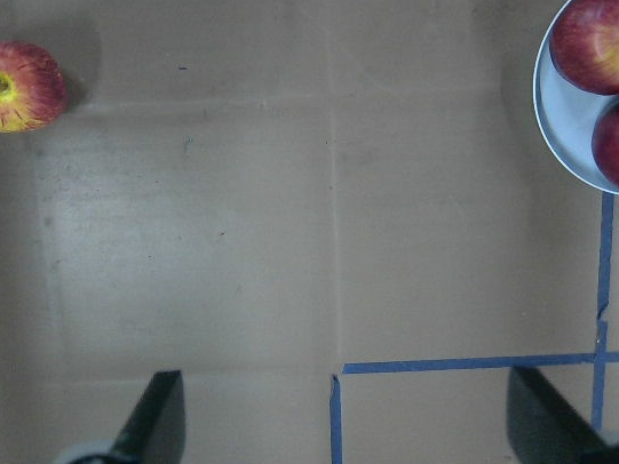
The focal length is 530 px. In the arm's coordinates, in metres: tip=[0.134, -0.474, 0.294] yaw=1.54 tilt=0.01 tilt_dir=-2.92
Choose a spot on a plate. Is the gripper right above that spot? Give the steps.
Plate: pixel (566, 110)
Where the gripper would land: (321, 227)
Error right in the image ≈ 0.202 m
Error up in the image ≈ 0.094 m
Image right, in the arm's axes = (cos(yaw), sin(yaw)) = (cos(1.54), sin(1.54)) = (0.031, 1.000)
Image up, in the arm's axes = (-sin(yaw), cos(yaw)) = (-1.000, 0.031)
Move = error right × image right + error up × image up = 0.202 × (0.031, 1.000) + 0.094 × (-1.000, 0.031) = (-0.088, 0.205) m
Goal = tip + move = (0.134, -0.474) + (-0.088, 0.205) = (0.046, -0.269) m
Distance to move = √((-0.088)² + 0.205²) = 0.223 m
Lined up (within 0.02 m)? 0.223 ≥ 0.02, so no
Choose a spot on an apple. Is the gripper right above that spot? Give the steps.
Apple: pixel (610, 34)
Where the gripper would land: (321, 227)
Error right in the image ≈ 0.197 m
Error up in the image ≈ 0.141 m
Image right, in the arm's axes = (cos(yaw), sin(yaw)) = (cos(1.54), sin(1.54)) = (0.031, 1.000)
Image up, in the arm's axes = (-sin(yaw), cos(yaw)) = (-1.000, 0.031)
Move = error right × image right + error up × image up = 0.197 × (0.031, 1.000) + 0.141 × (-1.000, 0.031) = (-0.135, 0.201) m
Goal = tip + move = (0.134, -0.474) + (-0.135, 0.201) = (-0.001, -0.273) m
Distance to move = √((-0.135)² + 0.201²) = 0.242 m
Lined up (within 0.02 m)? 0.242 ≥ 0.02, so no
